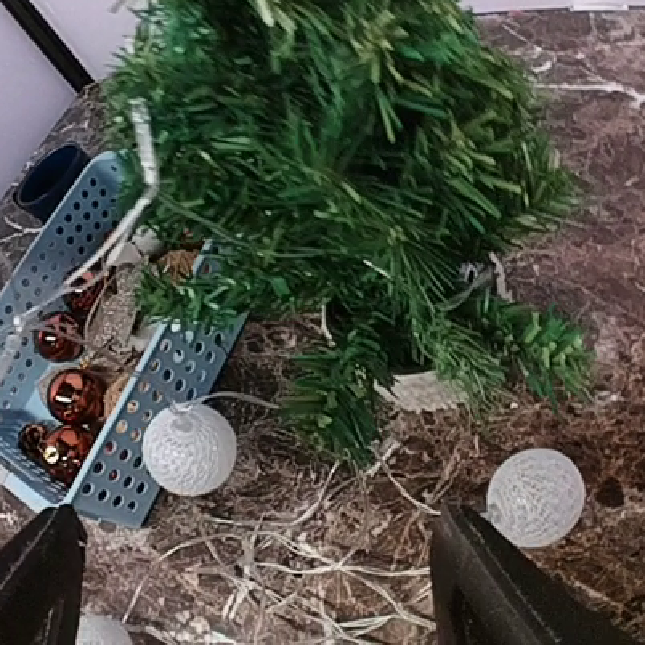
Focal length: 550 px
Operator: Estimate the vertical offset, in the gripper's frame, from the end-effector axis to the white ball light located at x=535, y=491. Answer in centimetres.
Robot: down by 10.5 cm
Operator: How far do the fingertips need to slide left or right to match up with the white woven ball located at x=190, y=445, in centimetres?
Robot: left by 3.4 cm
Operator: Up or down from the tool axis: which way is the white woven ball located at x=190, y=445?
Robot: down
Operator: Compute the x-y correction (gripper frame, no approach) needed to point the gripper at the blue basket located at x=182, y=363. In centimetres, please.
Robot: left by 5.0 cm, down by 12.9 cm
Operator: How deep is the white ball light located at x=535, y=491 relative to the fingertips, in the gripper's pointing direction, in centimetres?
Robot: 9.0 cm
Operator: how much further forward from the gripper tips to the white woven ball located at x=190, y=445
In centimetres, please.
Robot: 14.0 cm
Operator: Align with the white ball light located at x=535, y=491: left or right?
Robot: right
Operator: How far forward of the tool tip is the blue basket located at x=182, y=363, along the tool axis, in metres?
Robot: 0.233 m
